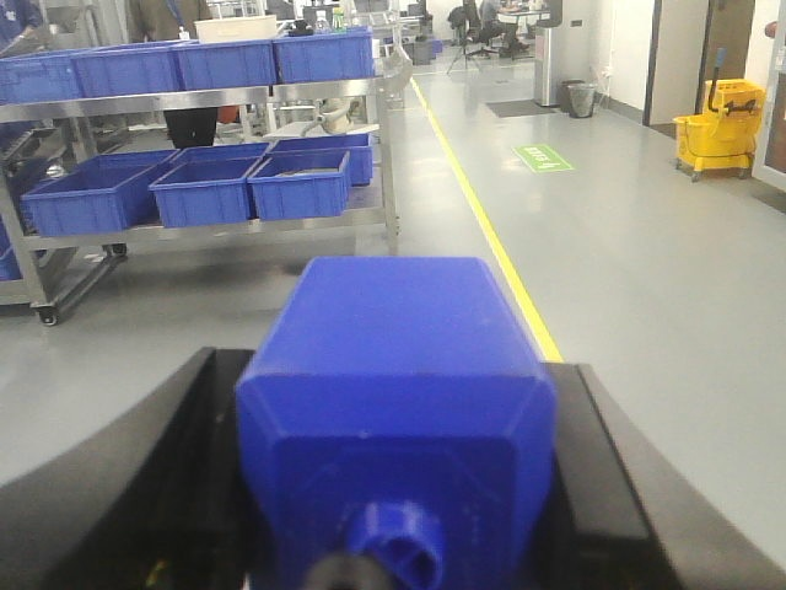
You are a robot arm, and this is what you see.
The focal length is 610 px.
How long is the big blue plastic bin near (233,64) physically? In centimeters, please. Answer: About 31.0 cm, I think.
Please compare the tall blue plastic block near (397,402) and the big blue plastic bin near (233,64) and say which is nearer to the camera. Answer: The tall blue plastic block is closer.
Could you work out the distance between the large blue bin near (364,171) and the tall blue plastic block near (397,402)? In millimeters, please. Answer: Around 2451 mm, point to point.
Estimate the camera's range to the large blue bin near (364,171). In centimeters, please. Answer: Approximately 248.9 cm.
